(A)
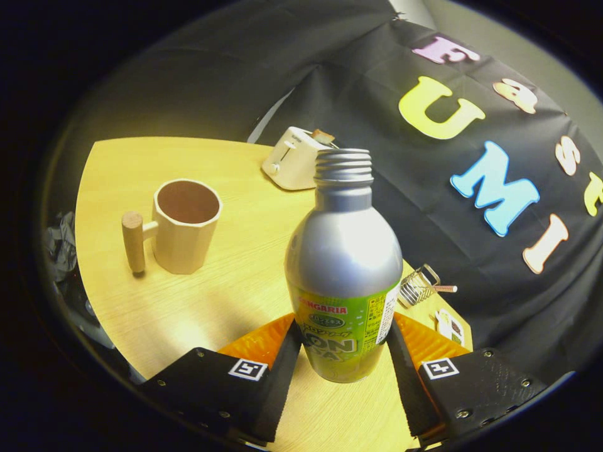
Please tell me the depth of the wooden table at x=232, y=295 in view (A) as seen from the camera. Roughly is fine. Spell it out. two hundred sixty-six millimetres
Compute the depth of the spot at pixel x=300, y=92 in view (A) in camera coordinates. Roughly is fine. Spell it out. eight hundred ninety-one millimetres
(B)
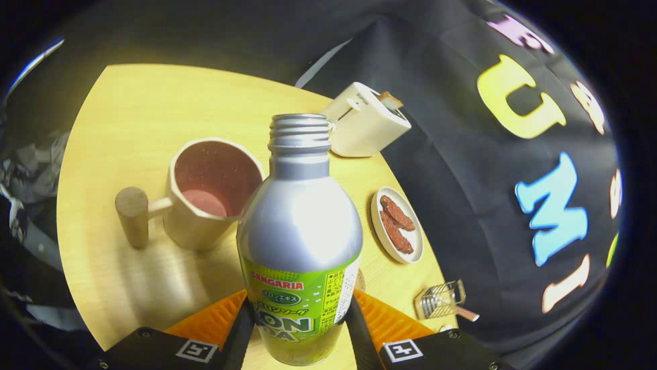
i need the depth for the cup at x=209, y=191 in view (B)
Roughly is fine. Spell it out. two hundred forty-two millimetres
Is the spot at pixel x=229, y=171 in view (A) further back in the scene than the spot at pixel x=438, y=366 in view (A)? yep
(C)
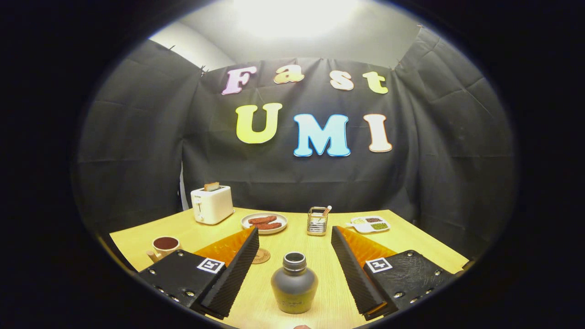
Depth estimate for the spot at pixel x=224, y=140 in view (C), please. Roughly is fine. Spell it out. nine hundred fifty-two millimetres
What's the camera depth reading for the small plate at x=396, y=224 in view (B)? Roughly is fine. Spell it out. four hundred eighty-four millimetres
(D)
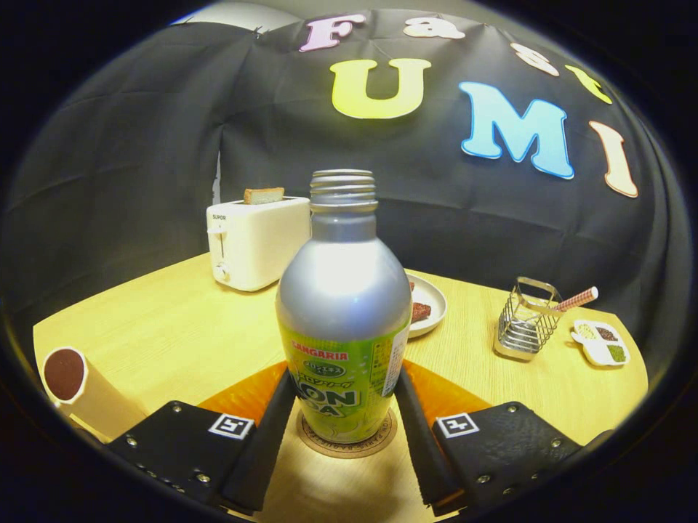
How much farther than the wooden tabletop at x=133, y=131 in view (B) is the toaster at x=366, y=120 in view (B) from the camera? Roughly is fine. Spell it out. one hundred eighty-three millimetres
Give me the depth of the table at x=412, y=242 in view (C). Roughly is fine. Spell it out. three hundred twenty-eight millimetres
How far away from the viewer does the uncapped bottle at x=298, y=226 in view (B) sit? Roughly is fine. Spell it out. eighty-two millimetres
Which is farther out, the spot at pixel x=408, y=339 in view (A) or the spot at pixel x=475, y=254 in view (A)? the spot at pixel x=475, y=254 in view (A)
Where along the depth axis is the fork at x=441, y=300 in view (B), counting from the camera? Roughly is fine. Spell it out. three hundred eighty-two millimetres
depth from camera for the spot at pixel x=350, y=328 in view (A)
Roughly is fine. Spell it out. eighty-nine millimetres
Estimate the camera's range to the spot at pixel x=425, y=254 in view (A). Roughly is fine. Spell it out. six hundred sixty-eight millimetres
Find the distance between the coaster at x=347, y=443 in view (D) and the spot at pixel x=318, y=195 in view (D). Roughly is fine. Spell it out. one hundred eighty-eight millimetres
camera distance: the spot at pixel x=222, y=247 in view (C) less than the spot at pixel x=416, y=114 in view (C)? yep
